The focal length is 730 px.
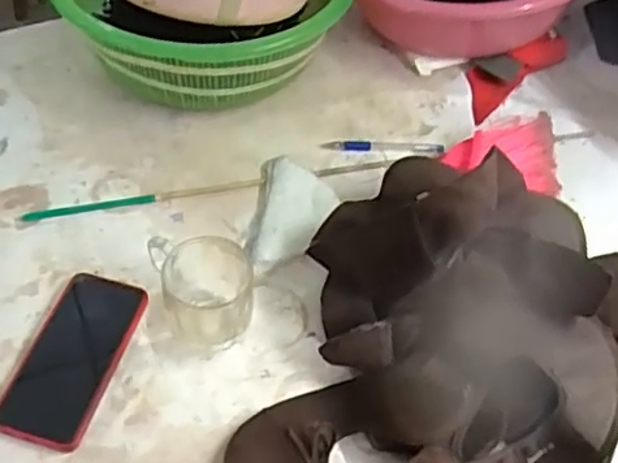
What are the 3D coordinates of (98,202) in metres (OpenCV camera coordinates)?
(-0.215, -0.030, 0.731)

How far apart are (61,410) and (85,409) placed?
0.73 inches

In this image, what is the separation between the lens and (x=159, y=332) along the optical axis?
0.645 metres

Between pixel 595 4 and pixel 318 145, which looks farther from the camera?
pixel 595 4

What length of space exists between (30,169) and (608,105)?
0.648m

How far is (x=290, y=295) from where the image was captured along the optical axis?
682 millimetres

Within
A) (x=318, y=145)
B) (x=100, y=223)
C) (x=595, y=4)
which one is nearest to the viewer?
(x=100, y=223)

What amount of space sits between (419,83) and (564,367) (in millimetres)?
421

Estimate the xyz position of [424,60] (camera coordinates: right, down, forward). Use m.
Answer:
(0.141, -0.209, 0.892)

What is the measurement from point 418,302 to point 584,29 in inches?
19.43

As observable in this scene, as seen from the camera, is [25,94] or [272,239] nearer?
[272,239]

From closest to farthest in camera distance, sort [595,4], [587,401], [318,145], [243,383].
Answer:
[587,401] < [243,383] < [318,145] < [595,4]

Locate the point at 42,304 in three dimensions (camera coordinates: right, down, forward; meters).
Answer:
(-0.244, 0.067, 0.652)

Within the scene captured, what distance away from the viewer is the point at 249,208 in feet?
2.432

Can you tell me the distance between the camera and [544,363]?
0.579 metres

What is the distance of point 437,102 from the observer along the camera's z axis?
871mm

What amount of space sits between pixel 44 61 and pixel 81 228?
10.30 inches

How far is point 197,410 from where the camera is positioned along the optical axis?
1.969ft

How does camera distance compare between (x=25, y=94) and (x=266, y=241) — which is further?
(x=25, y=94)

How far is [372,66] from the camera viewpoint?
90.0 cm

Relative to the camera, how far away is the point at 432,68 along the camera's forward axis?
2.922ft

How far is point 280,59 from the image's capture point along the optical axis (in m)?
0.761

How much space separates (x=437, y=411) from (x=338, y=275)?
0.163 meters
